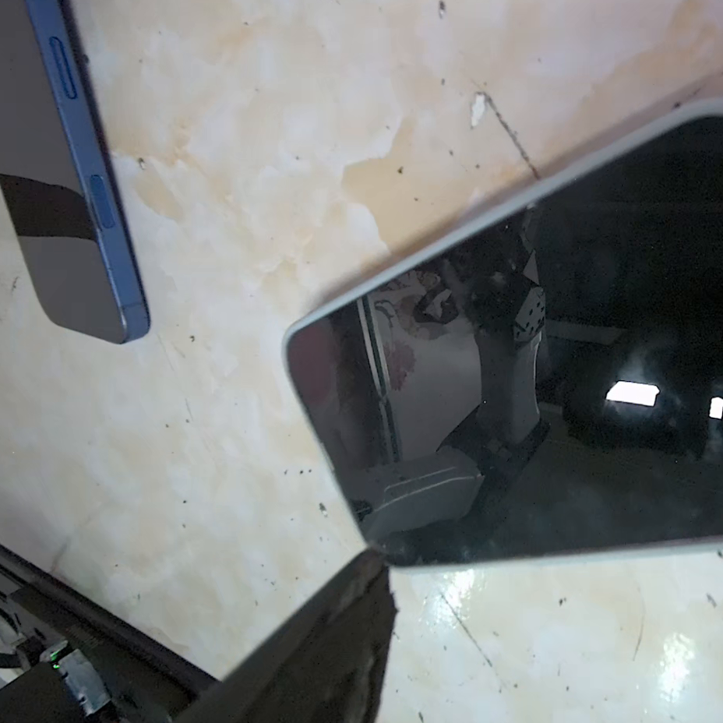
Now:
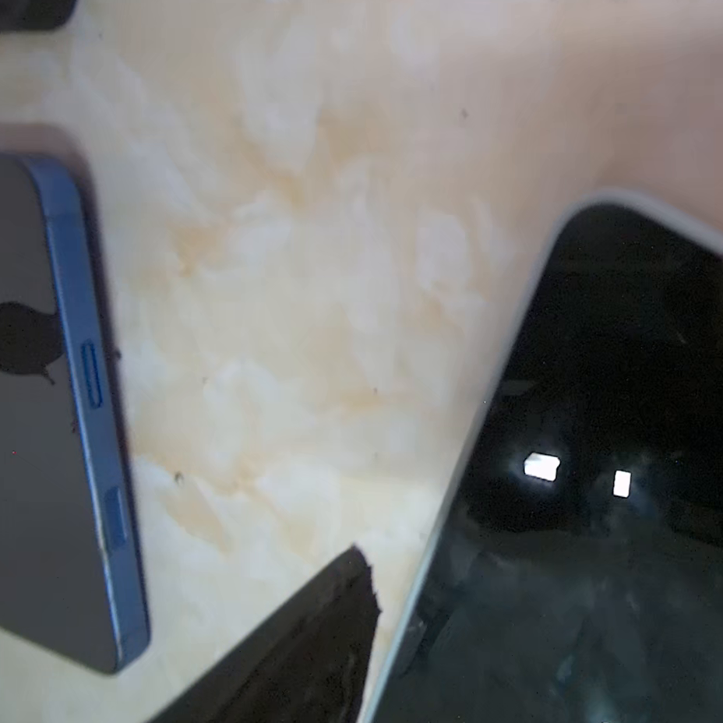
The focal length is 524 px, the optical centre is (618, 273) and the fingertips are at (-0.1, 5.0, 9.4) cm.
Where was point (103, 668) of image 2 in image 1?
[118, 340]
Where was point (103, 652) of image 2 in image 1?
[114, 324]
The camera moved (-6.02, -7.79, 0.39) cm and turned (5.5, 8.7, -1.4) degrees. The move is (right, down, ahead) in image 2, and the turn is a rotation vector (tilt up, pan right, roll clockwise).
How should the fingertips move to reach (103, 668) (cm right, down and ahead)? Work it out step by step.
In image 1: (118, 340)
Lens distortion: small
Without the rotation = (118, 340) rotated by (-5.5, -8.7, 1.4) degrees = (-76, 394)
Shift in y = 394 - 668 = -274 px
Pixels from centre = 394 - 273 = 121 px
Depth = (focal length · move down - pixels from centre · move ahead) / shift = (524 · (-7.79) - 121 · 0.39) / (-274) = (-4081.96 - 47.19) / (-274) = -4129.15 / (-274) = 15.1 cm
Right of the camera ≈ -14.8 cm
Down from the camera ≈ 10.7 cm
Offset = (right, down, depth) - fingertips = (-14.8, 10.7, 15.1) - (-0.1, 5.0, 9.4) = (-14.7, 5.7, 5.7) cm
Between the fingers? no
